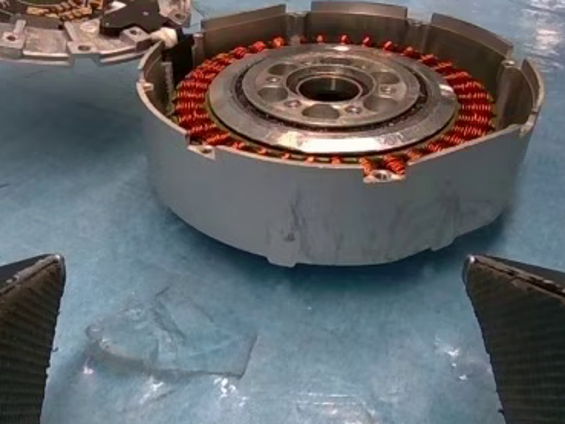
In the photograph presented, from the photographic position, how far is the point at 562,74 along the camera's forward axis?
23.6cm

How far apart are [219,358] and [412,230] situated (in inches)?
1.87

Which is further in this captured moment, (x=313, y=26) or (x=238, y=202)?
(x=313, y=26)

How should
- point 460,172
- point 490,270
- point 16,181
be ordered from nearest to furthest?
point 490,270 < point 460,172 < point 16,181

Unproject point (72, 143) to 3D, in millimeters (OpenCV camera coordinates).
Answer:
(-64, -21, 180)

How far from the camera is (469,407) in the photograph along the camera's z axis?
4.50 inches

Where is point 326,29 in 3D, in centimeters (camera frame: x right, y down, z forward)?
(1.3, -5.6, 18.9)

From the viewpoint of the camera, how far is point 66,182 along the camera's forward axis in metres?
0.163

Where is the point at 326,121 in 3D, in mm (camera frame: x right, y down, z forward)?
(10, -21, 142)

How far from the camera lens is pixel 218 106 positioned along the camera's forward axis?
0.490 ft

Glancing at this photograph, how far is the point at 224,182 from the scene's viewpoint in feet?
0.403

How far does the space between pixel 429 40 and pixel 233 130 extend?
7.3 cm

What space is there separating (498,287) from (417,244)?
33 millimetres

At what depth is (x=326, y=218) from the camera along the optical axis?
12.2 cm

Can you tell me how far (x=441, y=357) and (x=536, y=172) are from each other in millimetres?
81

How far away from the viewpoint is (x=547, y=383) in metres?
0.084

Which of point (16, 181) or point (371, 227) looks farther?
point (16, 181)

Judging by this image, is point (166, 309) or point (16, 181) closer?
point (166, 309)

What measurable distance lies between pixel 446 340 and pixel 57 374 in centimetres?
7.8

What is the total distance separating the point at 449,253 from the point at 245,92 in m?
0.063

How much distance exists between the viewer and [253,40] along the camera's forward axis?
0.603ft

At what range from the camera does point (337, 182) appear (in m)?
0.117

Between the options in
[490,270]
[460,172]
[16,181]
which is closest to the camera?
[490,270]
